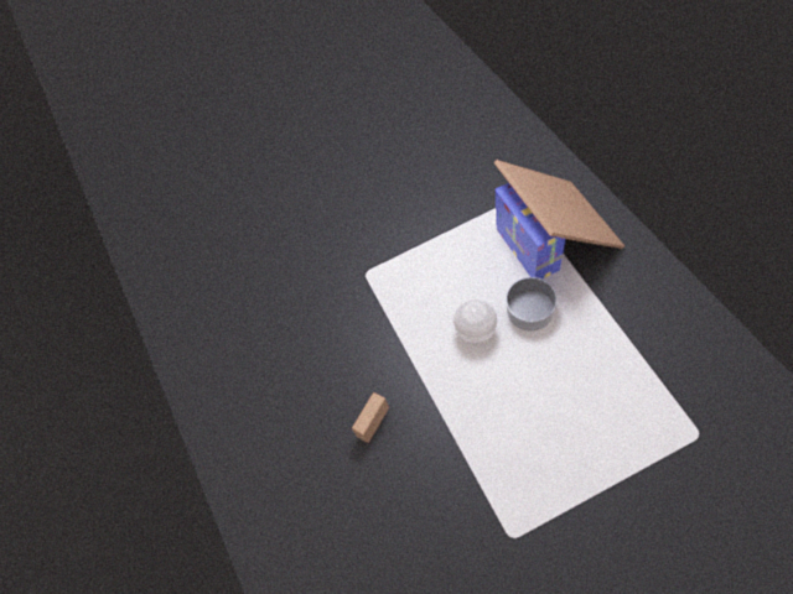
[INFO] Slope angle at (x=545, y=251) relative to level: 90°
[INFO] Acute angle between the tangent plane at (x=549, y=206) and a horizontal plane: 46°
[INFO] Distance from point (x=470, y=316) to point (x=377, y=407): 6.3 inches
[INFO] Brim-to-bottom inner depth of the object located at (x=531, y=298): 1.1 inches
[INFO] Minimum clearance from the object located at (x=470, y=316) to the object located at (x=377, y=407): 4.9 inches
